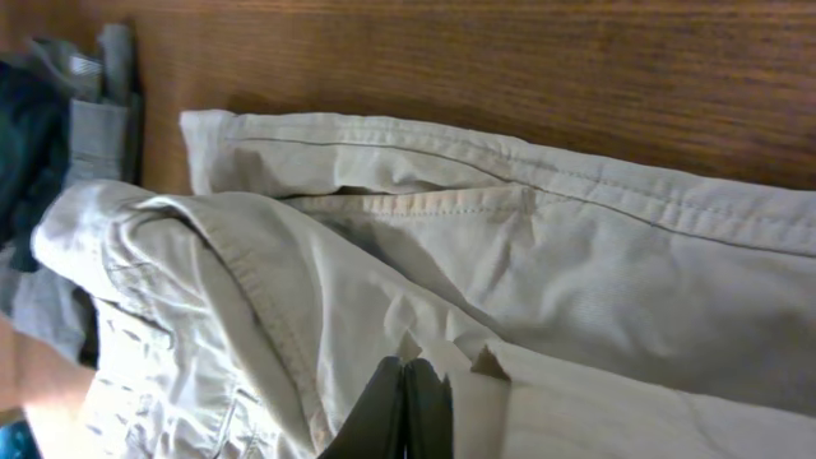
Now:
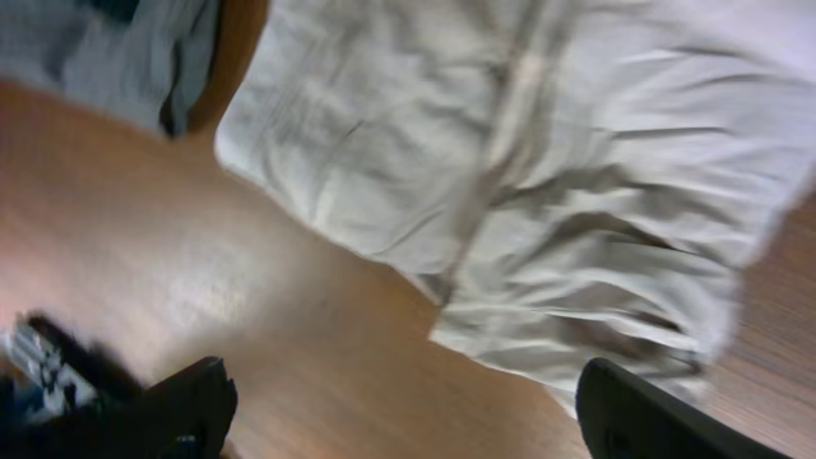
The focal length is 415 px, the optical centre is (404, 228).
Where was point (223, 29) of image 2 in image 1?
hidden
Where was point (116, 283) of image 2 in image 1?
out of view
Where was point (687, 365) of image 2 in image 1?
out of view
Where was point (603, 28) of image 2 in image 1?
out of view
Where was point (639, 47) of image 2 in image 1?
out of view
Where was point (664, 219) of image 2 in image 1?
out of view
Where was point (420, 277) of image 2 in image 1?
out of view
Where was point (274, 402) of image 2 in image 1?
out of view
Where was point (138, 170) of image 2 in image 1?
hidden
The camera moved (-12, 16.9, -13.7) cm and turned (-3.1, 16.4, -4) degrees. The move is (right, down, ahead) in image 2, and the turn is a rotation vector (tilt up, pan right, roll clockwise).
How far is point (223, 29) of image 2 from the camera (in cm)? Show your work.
Match in image 1: hidden, so can't triangulate
Depth ≈ 39.2 cm
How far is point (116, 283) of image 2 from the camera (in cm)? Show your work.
Match in image 1: out of view, so can't triangulate
Depth ≈ 47.8 cm
